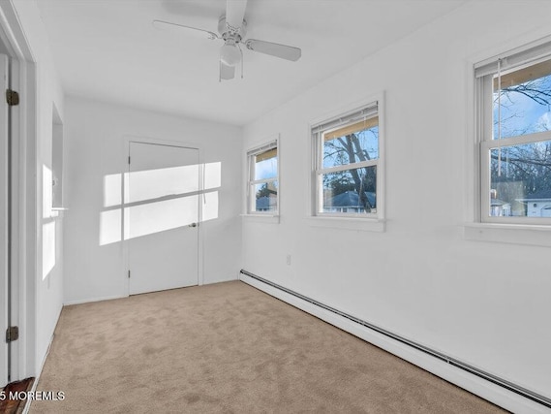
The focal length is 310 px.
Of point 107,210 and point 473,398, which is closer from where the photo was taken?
point 473,398

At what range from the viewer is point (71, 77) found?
3105 millimetres

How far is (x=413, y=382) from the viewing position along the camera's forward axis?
6.52 feet

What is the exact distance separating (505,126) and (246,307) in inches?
112

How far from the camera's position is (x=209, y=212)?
179 inches

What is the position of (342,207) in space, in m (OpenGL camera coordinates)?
(0.67, -0.01, -3.10)

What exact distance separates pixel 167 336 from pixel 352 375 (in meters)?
1.59

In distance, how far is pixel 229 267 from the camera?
15.5 feet

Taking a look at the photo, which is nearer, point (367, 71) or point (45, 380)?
point (45, 380)

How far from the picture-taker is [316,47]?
254 cm

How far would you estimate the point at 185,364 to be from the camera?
2228mm

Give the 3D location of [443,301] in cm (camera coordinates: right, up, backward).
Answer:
(115, -64, -208)

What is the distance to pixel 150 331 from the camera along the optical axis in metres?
2.83

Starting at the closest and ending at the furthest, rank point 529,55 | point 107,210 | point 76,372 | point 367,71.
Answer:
point 529,55, point 76,372, point 367,71, point 107,210

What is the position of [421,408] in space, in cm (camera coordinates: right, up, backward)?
(83, -114, -173)

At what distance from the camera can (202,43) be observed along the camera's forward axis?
2.46 m

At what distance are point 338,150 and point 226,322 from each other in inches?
80.7

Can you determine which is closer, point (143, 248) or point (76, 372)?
point (76, 372)

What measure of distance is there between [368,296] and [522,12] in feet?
7.10

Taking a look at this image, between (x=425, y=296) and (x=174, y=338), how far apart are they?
2.05 metres

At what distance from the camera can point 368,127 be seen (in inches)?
110

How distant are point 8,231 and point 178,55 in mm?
1828

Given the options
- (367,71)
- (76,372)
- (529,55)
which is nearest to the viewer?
(529,55)
